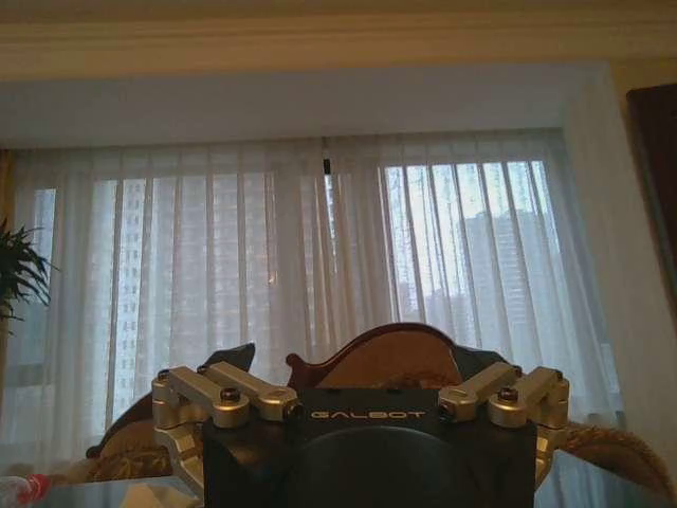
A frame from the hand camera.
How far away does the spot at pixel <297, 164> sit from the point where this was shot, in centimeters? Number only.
273.9
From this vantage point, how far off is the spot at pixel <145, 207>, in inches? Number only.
103.1
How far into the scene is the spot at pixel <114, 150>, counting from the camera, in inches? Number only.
106.1
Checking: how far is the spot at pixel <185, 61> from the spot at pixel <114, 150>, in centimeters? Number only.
116.3
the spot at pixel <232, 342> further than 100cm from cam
yes
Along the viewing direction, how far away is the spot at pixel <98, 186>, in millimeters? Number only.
2641
